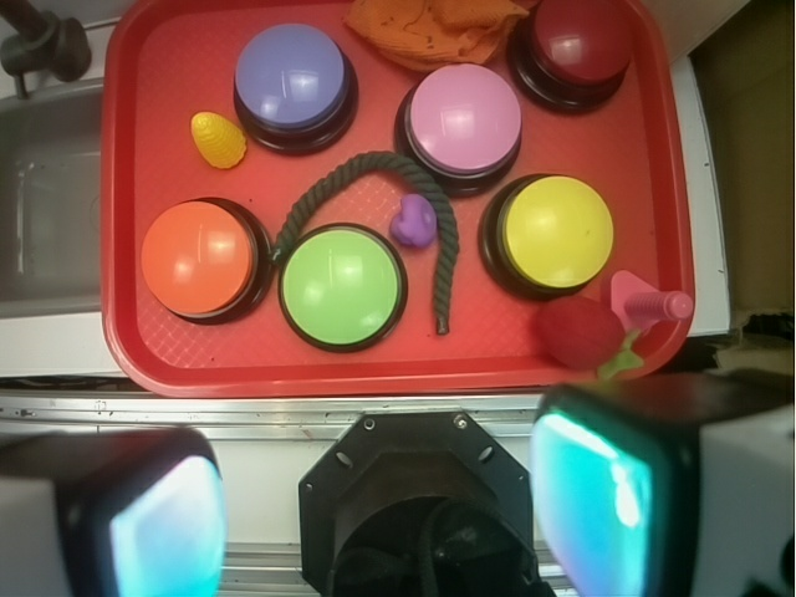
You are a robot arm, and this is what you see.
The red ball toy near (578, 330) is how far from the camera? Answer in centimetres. 25.0 cm
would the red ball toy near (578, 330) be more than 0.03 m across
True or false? True
